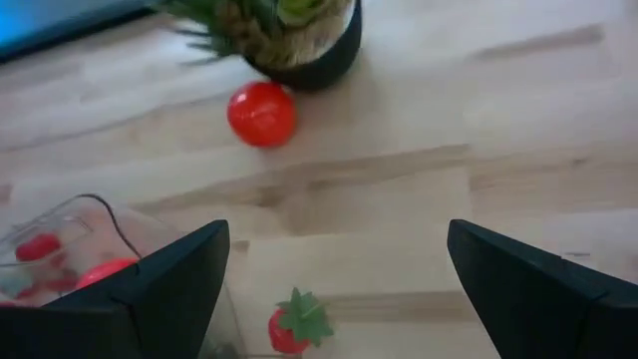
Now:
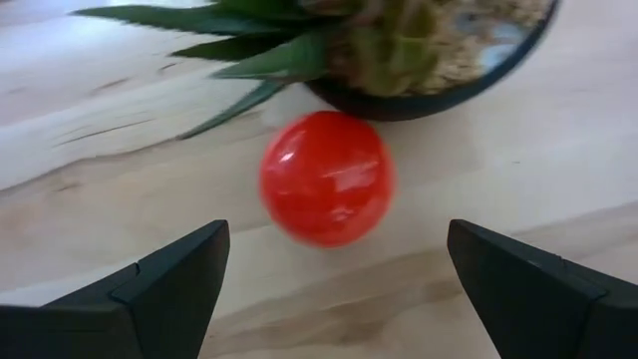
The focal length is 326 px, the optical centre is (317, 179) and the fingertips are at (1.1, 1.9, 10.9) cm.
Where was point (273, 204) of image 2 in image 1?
[233, 124]
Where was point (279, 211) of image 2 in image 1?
[232, 125]
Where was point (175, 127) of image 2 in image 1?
[207, 93]
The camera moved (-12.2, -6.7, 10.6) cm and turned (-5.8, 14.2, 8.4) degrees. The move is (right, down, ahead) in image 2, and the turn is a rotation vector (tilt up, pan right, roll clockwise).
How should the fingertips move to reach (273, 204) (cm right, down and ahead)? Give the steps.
Match in image 1: (233, 124)
Lens distortion: small
Corrected for the turn = (233, 124) rotated by (5.8, -14.2, -8.4) degrees = (125, 103)
Shift in x = 125 − 273 = -148 px
Pixels from centre = 125 − 317 = -192 px
Depth = (focal length × move right − pixels from centre × move ahead) ÷ shift = (326 × (-12.2) − (-192) × 10.6) ÷ (-148) = (-3977.2 − (-2035.2)) ÷ (-148) = -1942 ÷ (-148) = 13.1 cm
Right of the camera = (x − centre x) × depth ÷ focal length = (273 − 317) × 13.1 ÷ 326 = -1.8 cm
Down from the camera = (y − centre y) × depth ÷ focal length = (204 − 179) × 13.1 ÷ 326 = 1.0 cm
Offset = (right, down, depth) − fingertips = (-1.8, 1.0, 13.1) − (1.1, 1.9, 10.9) = (-2.9, -0.9, 2.2) cm
If I closed now, would that point be between the fingertips? no
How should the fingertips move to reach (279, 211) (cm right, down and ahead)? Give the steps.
Match in image 1: (232, 125)
Lens distortion: small
Corrected for the turn = (232, 125) rotated by (5.8, -14.2, -8.4) degrees = (124, 104)
Shift in x = 124 − 279 = -155 px
Pixels from centre = 124 − 317 = -193 px
Depth = (focal length × move right − pixels from centre × move ahead) ÷ shift = (326 × (-12.2) − (-193) × 10.6) ÷ (-155) = (-3977.2 − (-2045.8)) ÷ (-155) = -1931.4 ÷ (-155) = 12.5 cm
Right of the camera = (x − centre x) × depth ÷ focal length = (279 − 317) × 12.5 ÷ 326 = -1.5 cm
Down from the camera = (y − centre y) × depth ÷ focal length = (211 − 179) × 12.5 ÷ 326 = 1.2 cm
Offset = (right, down, depth) − fingertips = (-1.5, 1.2, 12.5) − (1.1, 1.9, 10.9) = (-2.6, -0.7, 1.6) cm
If I closed now, would that point be between the fingertips? no
